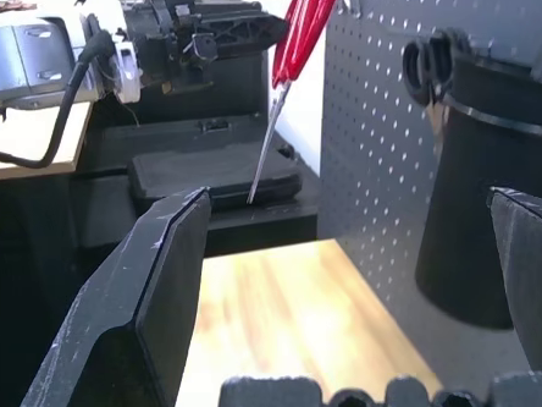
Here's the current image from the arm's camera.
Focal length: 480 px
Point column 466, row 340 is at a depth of 0.388 m.
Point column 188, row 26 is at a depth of 0.306 m.
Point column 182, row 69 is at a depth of 0.314 m.
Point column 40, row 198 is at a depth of 0.638 m.
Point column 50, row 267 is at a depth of 0.680 m.
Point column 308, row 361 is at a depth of 0.472 m.
